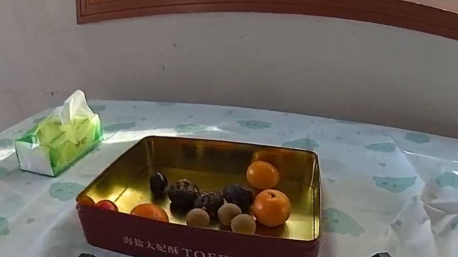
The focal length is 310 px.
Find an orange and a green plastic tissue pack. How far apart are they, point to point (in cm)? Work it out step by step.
Orange: pixel (271, 206), depth ≈ 31.7 cm
Green plastic tissue pack: pixel (69, 133), depth ≈ 43.9 cm
Offset in the image plane ≈ 31.1 cm
Depth offset = 43.9 - 31.7 = 12.2 cm
Total distance = √(offset in the image plane² + depth offset²) = √(31.1² + 12.2²) = 33.4 cm
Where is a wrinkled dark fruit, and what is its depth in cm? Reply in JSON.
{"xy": [235, 193], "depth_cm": 34.3}
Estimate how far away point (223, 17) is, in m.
0.723
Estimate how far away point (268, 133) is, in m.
0.563
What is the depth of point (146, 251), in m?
0.276
